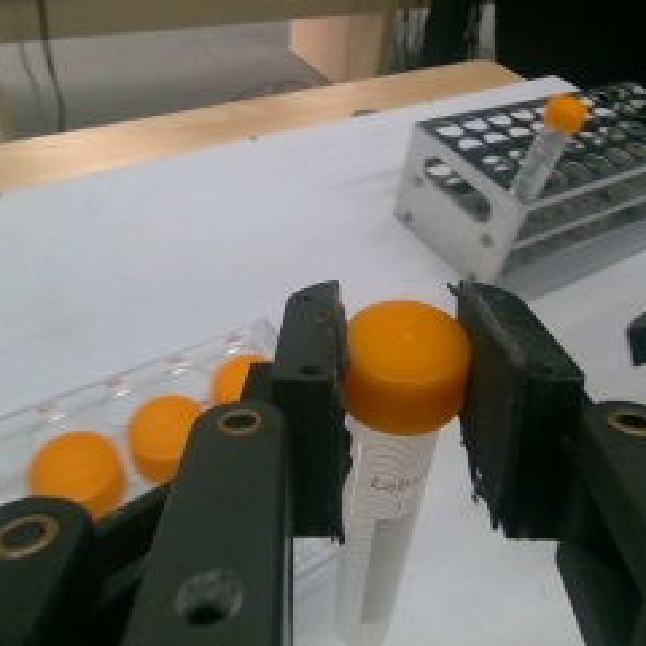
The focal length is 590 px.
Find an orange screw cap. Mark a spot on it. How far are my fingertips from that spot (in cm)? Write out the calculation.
Where the fingertips would meet: pixel (392, 356), depth ≈ 11.2 cm
Orange screw cap: pixel (162, 421), depth ≈ 14.7 cm
Forward = object depth - fingertip depth = 14.7 - 11.2 = 3.5 cm
Right of the fingertips ≈ -5.4 cm
Down from the fingertips ≈ 1.9 cm
Straight-line distance = √(forward² + right² + down²) = √(3.5² + (-5.4)² + 1.9²) = 6.7 cm
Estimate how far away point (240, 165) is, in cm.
45.7
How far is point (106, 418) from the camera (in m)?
0.204
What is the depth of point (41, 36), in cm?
132.4
